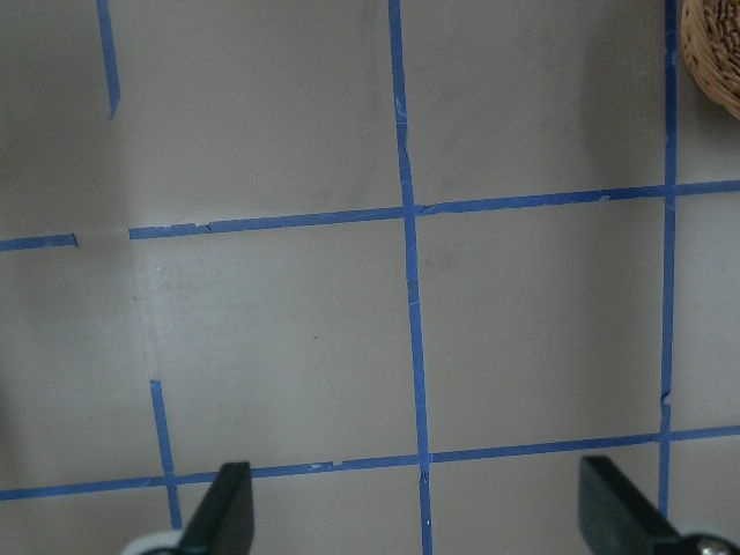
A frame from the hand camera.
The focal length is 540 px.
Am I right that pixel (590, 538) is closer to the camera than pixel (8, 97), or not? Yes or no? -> yes
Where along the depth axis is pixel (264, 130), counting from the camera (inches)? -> 18in
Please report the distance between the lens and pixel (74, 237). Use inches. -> 19in
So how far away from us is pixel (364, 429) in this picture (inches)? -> 20in
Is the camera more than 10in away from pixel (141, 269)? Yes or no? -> yes
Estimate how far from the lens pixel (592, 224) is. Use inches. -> 19in
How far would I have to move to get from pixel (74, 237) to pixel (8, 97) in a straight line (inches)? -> 5in
